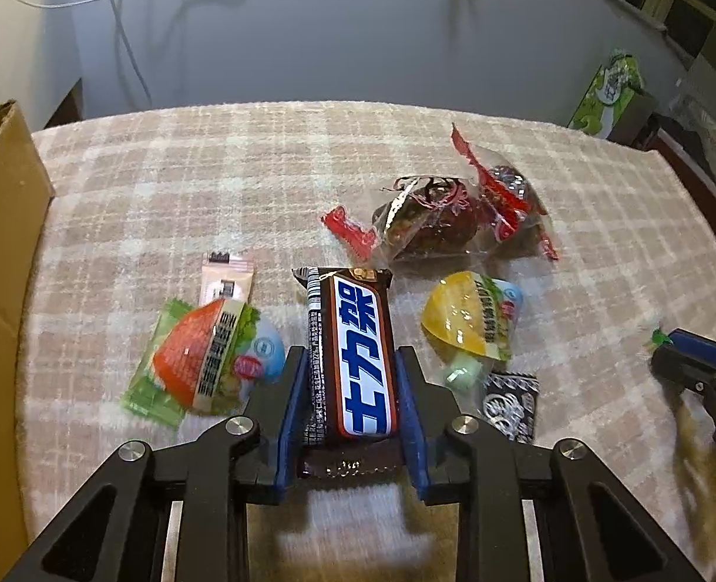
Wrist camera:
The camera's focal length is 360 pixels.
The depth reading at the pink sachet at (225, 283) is 137 millimetres.
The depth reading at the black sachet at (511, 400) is 132 millimetres.
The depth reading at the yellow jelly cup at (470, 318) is 137 millimetres.
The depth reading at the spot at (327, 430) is 100 millimetres.
